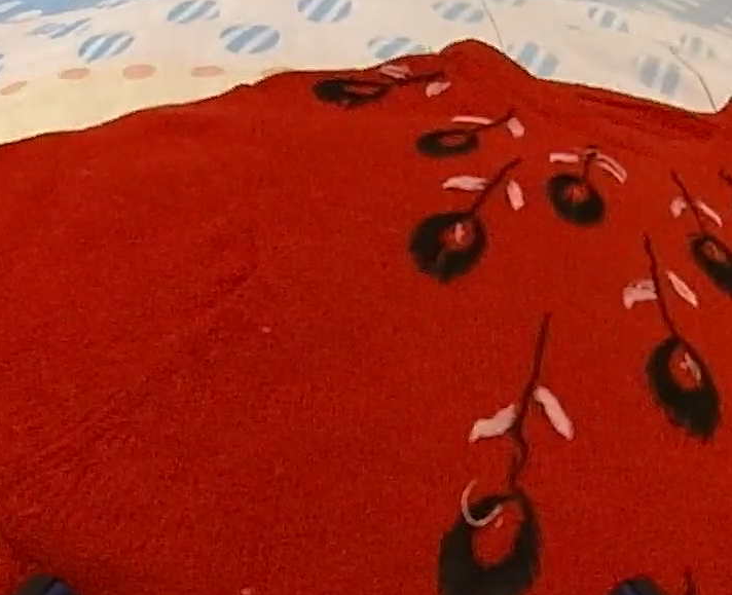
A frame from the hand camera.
- Compute the depth difference, the spot at (378, 128) minus the red knitted sweater near (252, 420).
- Estimated 3.7 inches.
- In this picture, how far from the camera is the spot at (153, 568)?
- Estimated at 3.7 inches.
- Please estimate how far the red knitted sweater near (252, 420) lies from the spot at (71, 308).
- About 2.3 inches.
